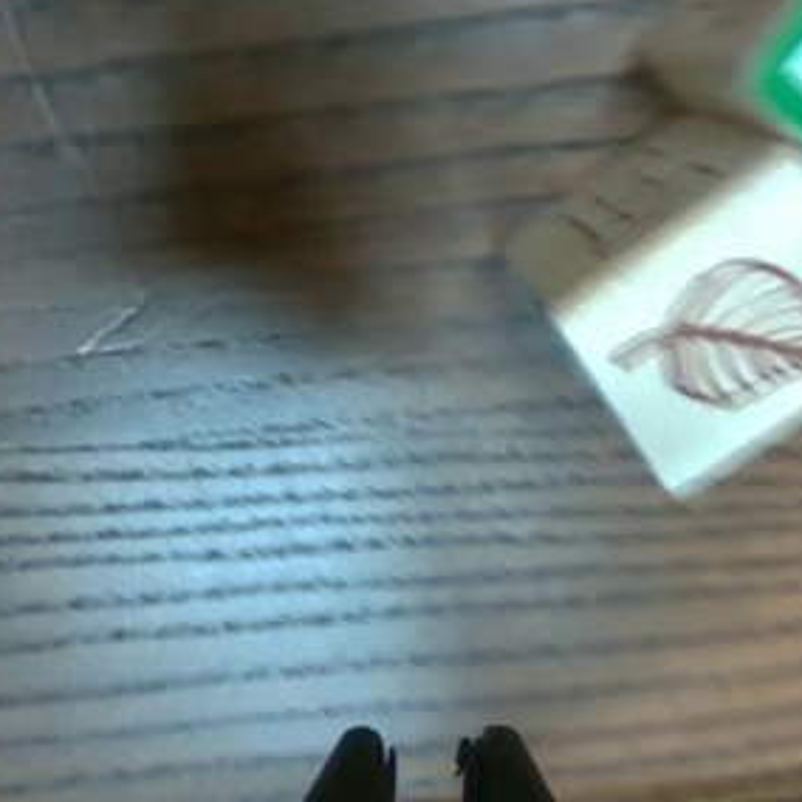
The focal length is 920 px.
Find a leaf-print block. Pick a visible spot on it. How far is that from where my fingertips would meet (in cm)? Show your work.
Where the fingertips would meet: pixel (409, 778), depth ~ 9.5 cm
Leaf-print block: pixel (687, 258), depth ~ 9.7 cm
Ahead = object depth - fingertip depth = 9.7 - 9.5 = 0.2 cm
Right of the fingertips ~ 2.9 cm
Down from the fingertips ~ -5.4 cm
Total distance = sqrt(ahead**2 + right**2 + down**2) = sqrt(0.2**2 + 2.9**2 + (-5.4)**2) = 6.1 cm
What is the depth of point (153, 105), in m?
0.110
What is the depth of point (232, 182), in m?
0.116
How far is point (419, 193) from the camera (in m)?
0.120
